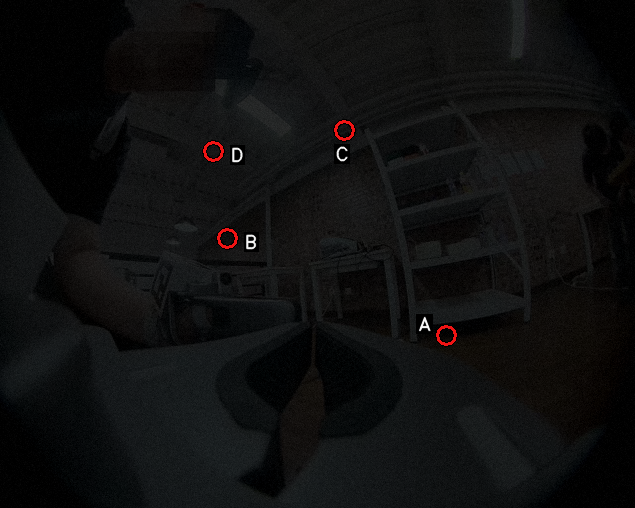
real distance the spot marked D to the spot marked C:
6.7 feet
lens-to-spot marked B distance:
13.4 feet
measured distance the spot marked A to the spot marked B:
16.4 feet
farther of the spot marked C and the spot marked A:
the spot marked C
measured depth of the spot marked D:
6.0 feet
